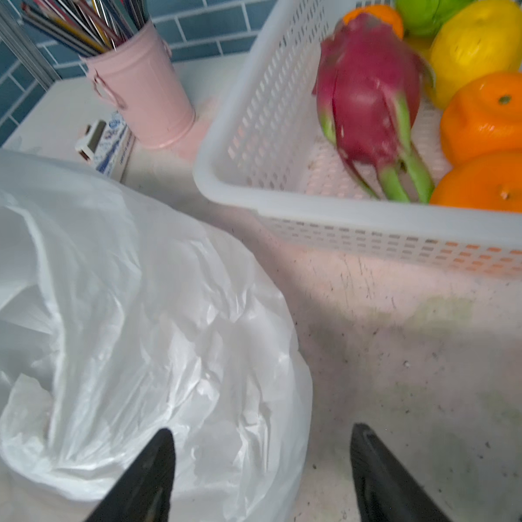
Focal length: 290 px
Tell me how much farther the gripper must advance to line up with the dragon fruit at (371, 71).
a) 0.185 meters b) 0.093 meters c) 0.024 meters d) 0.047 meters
a
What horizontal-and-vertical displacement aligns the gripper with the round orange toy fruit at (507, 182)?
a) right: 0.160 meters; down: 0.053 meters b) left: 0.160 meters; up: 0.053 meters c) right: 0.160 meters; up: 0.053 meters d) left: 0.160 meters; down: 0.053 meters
c
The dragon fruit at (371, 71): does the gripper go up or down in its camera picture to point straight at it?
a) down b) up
b
